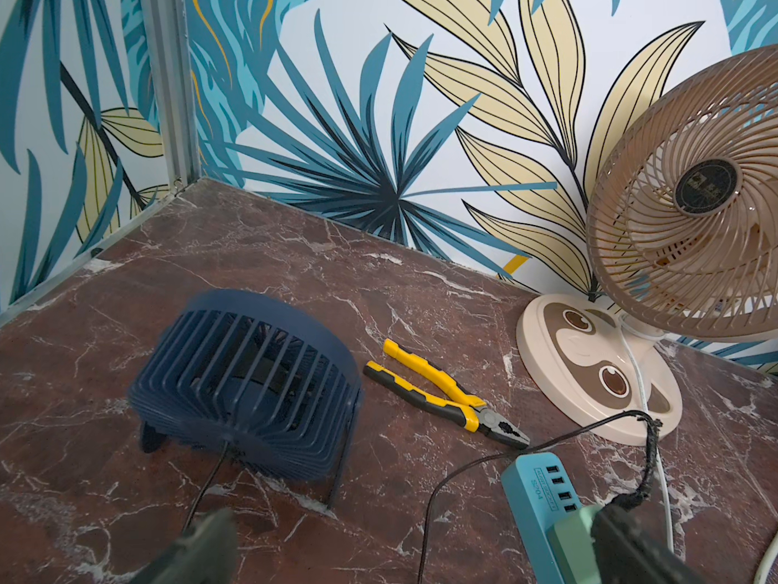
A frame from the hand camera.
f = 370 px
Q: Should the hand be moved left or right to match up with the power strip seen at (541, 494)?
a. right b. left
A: a
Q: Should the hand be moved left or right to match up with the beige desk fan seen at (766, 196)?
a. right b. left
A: a
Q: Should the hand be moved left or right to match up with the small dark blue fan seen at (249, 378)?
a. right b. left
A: b
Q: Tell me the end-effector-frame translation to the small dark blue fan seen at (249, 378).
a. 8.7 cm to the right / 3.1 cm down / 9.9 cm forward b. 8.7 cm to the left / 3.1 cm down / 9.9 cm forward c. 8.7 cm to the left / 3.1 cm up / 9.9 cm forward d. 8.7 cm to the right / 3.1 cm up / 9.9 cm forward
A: b
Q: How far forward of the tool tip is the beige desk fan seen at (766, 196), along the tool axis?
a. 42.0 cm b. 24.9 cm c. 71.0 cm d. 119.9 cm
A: b
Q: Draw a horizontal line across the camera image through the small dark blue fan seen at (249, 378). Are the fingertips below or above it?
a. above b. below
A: b
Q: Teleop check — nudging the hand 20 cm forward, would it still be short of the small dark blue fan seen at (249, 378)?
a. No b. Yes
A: a
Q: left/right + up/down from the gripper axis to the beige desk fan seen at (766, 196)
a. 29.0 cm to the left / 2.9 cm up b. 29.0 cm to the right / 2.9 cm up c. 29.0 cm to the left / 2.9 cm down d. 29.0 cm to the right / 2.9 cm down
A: b
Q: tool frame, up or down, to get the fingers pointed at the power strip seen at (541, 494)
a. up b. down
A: b
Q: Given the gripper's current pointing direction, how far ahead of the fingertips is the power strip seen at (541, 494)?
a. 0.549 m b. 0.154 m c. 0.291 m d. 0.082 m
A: b
